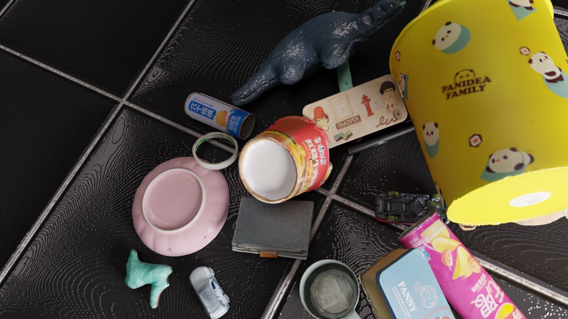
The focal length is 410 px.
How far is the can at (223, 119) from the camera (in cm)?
79.1
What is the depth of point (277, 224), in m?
0.68
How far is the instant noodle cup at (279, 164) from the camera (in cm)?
66.8
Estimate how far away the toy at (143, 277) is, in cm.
71.2
